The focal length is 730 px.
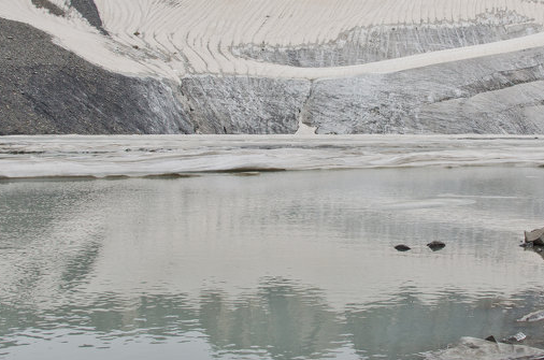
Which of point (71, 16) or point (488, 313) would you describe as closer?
point (488, 313)

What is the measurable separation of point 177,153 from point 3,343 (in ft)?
57.1

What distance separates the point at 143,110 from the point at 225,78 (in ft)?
18.6

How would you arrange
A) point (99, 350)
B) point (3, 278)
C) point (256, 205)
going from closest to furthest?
point (99, 350)
point (3, 278)
point (256, 205)

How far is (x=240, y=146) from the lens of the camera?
84.0ft

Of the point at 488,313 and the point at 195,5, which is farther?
the point at 195,5

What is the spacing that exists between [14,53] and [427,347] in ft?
100

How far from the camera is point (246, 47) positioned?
47742 millimetres

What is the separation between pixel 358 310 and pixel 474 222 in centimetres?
468

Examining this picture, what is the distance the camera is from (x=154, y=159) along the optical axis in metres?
20.2

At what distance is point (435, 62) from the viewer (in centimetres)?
3809

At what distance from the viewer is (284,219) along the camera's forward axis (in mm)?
10132

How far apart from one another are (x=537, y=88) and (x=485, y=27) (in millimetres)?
14353

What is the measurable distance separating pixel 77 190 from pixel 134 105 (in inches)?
775

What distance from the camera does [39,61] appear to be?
32034 millimetres

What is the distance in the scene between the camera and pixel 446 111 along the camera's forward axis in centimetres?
3511

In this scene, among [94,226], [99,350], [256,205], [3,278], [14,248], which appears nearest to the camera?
[99,350]

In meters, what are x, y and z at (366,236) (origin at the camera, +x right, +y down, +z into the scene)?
(1.12, 0.66, 8.61)

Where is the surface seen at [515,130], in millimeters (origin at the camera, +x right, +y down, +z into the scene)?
(11912, -2400, 34516)

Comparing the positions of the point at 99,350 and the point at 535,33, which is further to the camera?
the point at 535,33

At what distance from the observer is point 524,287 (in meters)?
6.08

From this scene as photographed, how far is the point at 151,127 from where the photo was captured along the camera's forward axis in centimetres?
3284

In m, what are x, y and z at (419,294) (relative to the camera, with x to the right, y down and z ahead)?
(1.20, 0.92, 5.88)
